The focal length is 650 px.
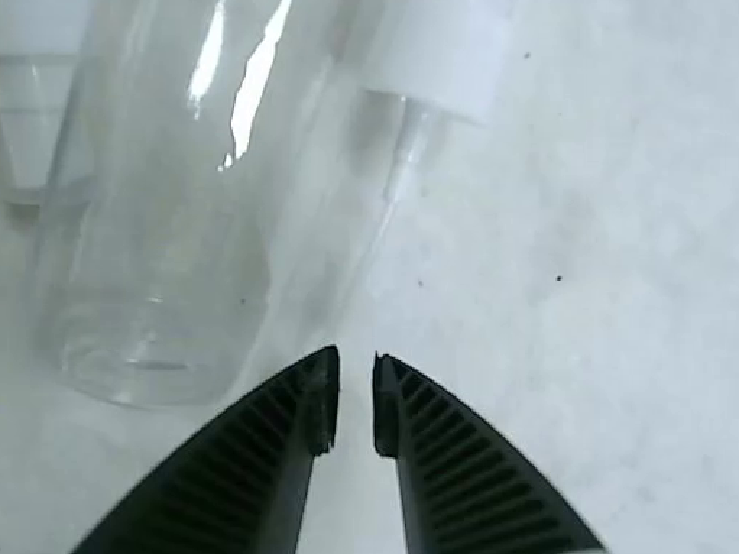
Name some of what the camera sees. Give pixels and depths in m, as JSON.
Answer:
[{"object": "tabletop", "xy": [667, 246], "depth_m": 0.148}]

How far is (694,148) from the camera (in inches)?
5.64

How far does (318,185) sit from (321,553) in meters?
0.094

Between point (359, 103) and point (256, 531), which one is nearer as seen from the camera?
point (256, 531)

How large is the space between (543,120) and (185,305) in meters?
0.091

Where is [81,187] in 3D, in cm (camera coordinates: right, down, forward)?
(-6.4, -2.0, 14.9)

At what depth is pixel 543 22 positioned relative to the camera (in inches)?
5.47

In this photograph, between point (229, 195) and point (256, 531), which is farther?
point (229, 195)

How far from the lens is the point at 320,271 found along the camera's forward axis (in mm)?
152

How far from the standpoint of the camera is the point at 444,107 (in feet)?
0.427

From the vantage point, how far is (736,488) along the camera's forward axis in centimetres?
16.1

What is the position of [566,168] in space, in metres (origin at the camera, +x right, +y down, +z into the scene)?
(0.044, -0.024, 0.145)

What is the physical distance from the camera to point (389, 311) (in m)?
0.153

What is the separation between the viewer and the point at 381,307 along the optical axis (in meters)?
0.153

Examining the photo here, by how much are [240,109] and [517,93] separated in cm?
6.0

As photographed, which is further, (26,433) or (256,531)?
(26,433)

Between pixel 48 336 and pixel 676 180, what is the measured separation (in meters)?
0.149

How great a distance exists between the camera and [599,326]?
153mm
